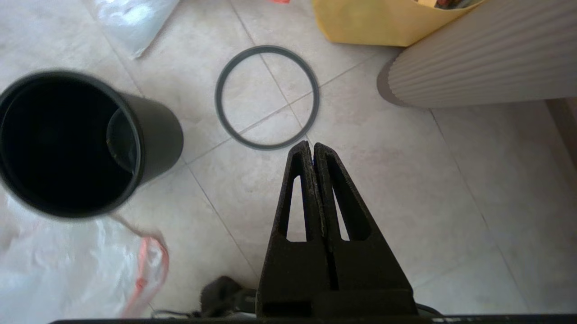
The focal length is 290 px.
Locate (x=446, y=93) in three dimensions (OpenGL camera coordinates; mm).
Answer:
(264, 118, -481)

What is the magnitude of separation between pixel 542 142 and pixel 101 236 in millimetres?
1170

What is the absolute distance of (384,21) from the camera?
0.55m

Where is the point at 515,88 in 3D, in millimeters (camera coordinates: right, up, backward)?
(279, 92, -350)

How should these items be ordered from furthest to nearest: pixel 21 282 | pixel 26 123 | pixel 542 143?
1. pixel 542 143
2. pixel 21 282
3. pixel 26 123

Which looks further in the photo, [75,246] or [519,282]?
[519,282]

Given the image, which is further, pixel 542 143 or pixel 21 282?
pixel 542 143

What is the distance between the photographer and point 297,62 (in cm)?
70.1

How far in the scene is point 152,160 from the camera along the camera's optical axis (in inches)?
20.88

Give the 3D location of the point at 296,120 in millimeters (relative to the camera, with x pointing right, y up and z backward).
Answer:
(16, 107, -730)

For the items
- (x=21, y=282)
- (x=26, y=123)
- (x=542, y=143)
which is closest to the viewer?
(x=26, y=123)

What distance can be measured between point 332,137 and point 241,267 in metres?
0.43

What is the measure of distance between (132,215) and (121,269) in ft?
0.45

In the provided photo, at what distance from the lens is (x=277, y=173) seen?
749 millimetres

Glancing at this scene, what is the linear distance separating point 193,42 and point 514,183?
0.91 m

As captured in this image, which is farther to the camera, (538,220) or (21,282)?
(538,220)

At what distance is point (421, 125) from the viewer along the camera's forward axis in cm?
73.5

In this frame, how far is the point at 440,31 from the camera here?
0.44 metres

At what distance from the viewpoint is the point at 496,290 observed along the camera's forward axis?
81.9 cm

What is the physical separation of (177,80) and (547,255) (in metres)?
1.12

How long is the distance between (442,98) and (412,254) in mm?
471

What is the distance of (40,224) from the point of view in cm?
73.2

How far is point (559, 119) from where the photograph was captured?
0.74 m
